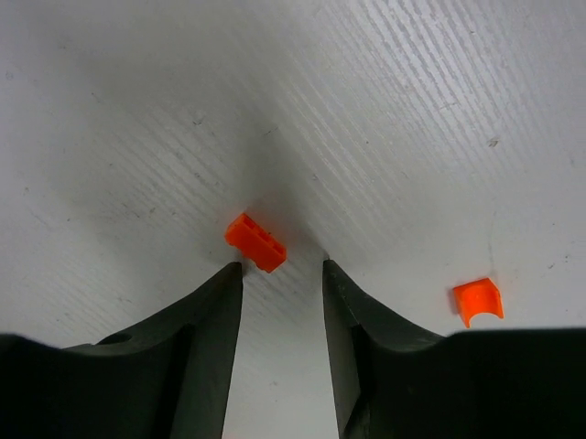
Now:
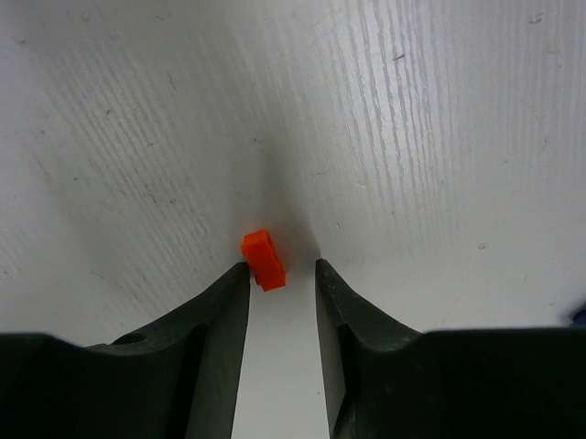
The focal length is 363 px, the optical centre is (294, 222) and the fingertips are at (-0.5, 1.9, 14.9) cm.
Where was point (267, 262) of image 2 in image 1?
[260, 245]
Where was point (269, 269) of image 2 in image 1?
[263, 251]
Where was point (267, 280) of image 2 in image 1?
[263, 261]
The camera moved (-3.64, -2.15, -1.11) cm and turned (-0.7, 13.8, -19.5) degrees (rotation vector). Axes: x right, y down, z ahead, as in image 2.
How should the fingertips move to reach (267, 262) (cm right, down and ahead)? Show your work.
Same point in image 1: (260, 245)
Lens distortion: small
With the camera's turn undone = (260, 245) rotated by (0.7, -13.8, 19.5) degrees = (164, 213)
Shift in x = 164 − 267 = -103 px
Pixels from centre = 164 − 294 = -130 px
Depth = (focal length × move right − pixels from centre × move ahead) / shift = (363 × (-3.64) − (-130) × (-1.11)) / (-103) = (-1321.32 − 144.3) / (-103) = -1465.62 / (-103) = 14.2 cm
Right of the camera = (x − centre x) × depth / focal length = (267 − 294) × 14.2 / 363 = -1.1 cm
Down from the camera = (y − centre y) × depth / focal length = (262 − 222) × 14.2 / 363 = 1.6 cm
Offset = (right, down, depth) − fingertips = (-1.1, 1.6, 14.2) − (-0.5, 1.9, 14.9) = (-0.6, -0.3, -0.7) cm
Between the fingers? yes
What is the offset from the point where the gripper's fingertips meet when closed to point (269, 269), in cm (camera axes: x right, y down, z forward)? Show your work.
Same point in image 1: (263, 251)
Lens distortion: small
With the camera's turn undone = (263, 251) rotated by (0.7, -13.8, 19.5) degrees = (165, 220)
Shift in x = 165 − 269 = -104 px
Pixels from centre = 165 − 294 = -129 px
Depth = (focal length × move right − pixels from centre × move ahead) / shift = (363 × (-3.64) − (-129) × (-1.11)) / (-104) = (-1321.32 − 143.19) / (-104) = -1464.51 / (-104) = 14.1 cm
Right of the camera = (x − centre x) × depth / focal length = (269 − 294) × 14.1 / 363 = -1.0 cm
Down from the camera = (y − centre y) × depth / focal length = (269 − 222) × 14.1 / 363 = 1.8 cm
Offset = (right, down, depth) − fingertips = (-1.0, 1.8, 14.1) − (-0.5, 1.9, 14.9) = (-0.5, -0.1, -0.8) cm
Between the fingers? yes
